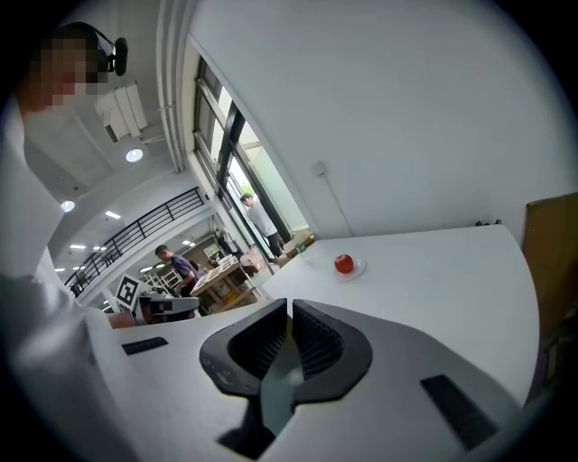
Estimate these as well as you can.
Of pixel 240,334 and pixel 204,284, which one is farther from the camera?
pixel 204,284
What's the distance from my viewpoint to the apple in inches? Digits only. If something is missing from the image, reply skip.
20.6
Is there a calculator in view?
nope
